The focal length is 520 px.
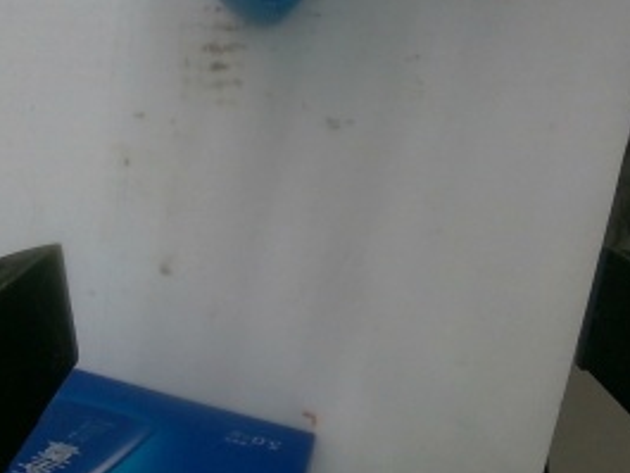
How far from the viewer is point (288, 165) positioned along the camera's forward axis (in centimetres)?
32.0

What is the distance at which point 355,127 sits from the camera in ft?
1.028

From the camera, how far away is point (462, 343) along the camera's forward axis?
1.044 feet

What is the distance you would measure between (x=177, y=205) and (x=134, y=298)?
71mm

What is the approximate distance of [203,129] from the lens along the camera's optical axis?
32.5 centimetres

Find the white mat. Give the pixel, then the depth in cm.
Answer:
(341, 255), 32.2 cm

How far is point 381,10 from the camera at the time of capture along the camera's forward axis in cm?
30.5

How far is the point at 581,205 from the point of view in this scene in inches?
11.93

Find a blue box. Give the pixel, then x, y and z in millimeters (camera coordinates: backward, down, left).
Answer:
[162,469], at (-267, 124, 81)

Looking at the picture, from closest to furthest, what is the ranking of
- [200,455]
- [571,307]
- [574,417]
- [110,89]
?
[200,455]
[571,307]
[110,89]
[574,417]

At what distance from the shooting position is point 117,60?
327 mm

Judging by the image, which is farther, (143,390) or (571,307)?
(143,390)

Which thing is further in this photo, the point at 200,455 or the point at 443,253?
the point at 443,253

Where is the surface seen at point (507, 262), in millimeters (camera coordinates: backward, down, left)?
(-311, 15, -112)

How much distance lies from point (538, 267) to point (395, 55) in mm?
148

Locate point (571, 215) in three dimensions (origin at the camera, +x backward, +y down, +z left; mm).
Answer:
(-304, -12, -145)

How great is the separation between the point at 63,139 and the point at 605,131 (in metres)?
0.332

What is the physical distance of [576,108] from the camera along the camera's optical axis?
0.298 metres

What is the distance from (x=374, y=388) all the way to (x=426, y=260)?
88 mm
